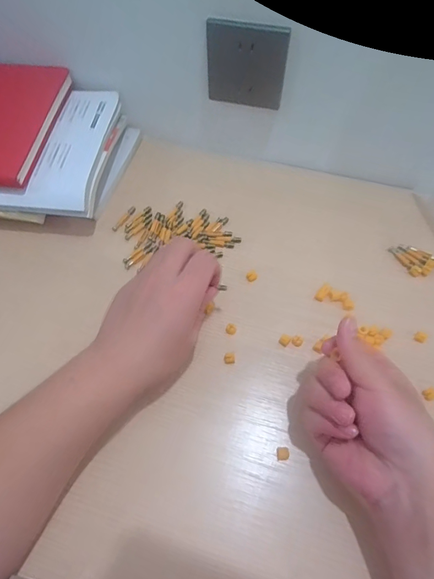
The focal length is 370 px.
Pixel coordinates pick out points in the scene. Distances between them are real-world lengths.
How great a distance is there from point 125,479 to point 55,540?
0.068 m

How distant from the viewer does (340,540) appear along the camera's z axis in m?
0.302

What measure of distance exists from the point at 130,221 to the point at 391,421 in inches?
13.89

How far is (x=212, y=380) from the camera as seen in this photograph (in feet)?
1.205

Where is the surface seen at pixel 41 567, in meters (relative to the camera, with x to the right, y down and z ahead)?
(-0.140, 0.222, 0.297)

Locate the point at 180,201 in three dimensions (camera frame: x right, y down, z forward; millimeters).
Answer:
(-46, -111, 471)

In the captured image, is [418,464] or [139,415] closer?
[418,464]

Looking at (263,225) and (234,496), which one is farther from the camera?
(263,225)

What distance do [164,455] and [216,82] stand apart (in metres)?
0.398

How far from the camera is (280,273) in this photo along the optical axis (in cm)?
42.3

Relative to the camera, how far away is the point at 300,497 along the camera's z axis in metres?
0.321

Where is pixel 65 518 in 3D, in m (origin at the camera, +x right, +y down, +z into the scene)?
(-0.128, 0.193, 0.314)

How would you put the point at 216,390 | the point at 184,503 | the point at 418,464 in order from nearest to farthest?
the point at 418,464, the point at 184,503, the point at 216,390

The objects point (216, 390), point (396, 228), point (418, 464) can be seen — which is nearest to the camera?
point (418, 464)

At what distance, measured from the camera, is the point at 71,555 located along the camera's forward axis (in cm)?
30.2

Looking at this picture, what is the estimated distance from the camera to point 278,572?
298 millimetres

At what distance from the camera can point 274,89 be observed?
0.419 metres

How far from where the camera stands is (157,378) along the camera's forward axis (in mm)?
318

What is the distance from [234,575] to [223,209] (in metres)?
0.368

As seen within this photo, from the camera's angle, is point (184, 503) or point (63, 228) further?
point (63, 228)

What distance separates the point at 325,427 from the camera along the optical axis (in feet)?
0.920

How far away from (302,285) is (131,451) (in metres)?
0.243

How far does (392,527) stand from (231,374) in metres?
0.176
